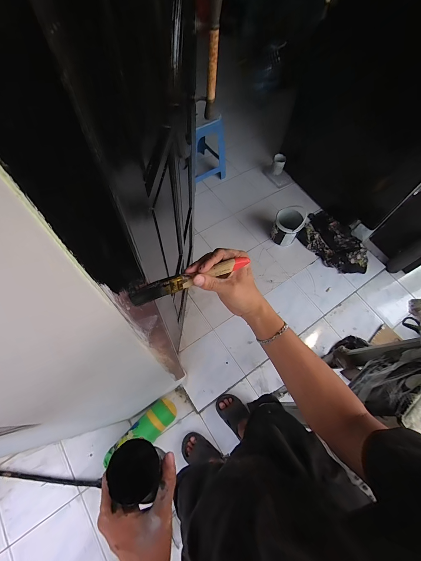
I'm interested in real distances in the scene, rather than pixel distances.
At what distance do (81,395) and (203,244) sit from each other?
1.094 metres

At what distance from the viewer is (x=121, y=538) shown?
278 mm

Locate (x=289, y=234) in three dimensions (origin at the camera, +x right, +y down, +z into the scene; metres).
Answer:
(0.510, -0.294, 1.666)

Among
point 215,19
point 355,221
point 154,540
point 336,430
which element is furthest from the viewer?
point 355,221

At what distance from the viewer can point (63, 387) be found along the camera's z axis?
1.219 m

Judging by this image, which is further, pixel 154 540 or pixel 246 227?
pixel 246 227

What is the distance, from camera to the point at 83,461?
3.965 feet

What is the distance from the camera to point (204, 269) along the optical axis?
0.352 meters

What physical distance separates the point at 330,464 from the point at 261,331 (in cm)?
26.9

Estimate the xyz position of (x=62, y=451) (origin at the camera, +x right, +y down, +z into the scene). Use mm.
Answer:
(-694, 800, 1217)

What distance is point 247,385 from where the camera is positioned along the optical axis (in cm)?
134.8

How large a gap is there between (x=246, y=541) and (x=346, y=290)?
154.0 cm

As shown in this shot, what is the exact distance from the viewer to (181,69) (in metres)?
0.623

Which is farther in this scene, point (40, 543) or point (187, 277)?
point (40, 543)

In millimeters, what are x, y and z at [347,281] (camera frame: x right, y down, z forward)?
(854, 8, 1618)

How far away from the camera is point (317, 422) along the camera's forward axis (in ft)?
1.208

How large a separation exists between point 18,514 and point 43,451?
227 mm

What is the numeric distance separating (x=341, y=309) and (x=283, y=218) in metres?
0.657

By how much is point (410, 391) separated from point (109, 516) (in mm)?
488

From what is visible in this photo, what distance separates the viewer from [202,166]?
2.003 meters

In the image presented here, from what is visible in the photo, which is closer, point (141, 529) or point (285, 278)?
point (141, 529)

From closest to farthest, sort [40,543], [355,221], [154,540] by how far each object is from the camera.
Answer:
[154,540], [40,543], [355,221]

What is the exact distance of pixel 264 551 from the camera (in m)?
0.259
